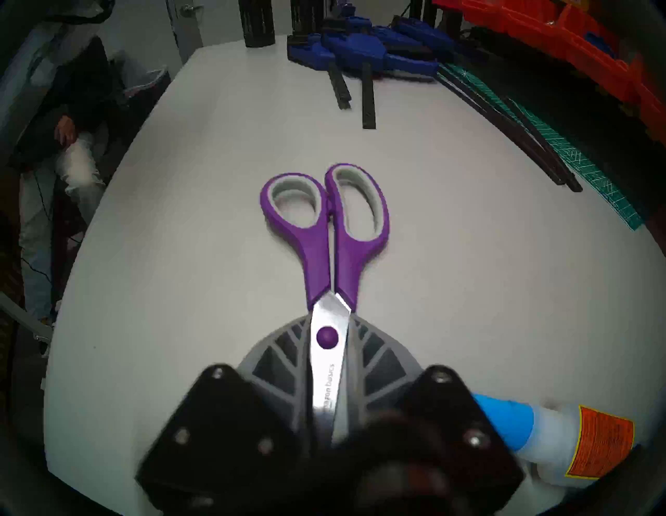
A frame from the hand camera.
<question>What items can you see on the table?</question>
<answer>Scissors, a bottle, blue and black clamps, dark strips, a green mat and red bins.</answer>
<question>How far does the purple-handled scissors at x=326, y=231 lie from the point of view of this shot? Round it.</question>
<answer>0.14 meters</answer>
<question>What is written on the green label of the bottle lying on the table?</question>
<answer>The bottle's label is orange rather than green, and its writing is too blurry to read.</answer>
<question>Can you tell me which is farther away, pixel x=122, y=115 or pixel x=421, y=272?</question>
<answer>Pixel x=122, y=115</answer>
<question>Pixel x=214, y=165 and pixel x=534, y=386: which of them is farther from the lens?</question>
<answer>Pixel x=214, y=165</answer>
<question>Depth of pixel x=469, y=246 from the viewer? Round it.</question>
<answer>0.15 meters</answer>
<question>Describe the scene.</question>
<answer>A gripper is over a white table, with a pair of scissors between its jaws. A bottle lies to the right, and clamps, dark strips, a green mat and red bins are toward the far side. Someone is partly visible in the dim area on the left.</answer>
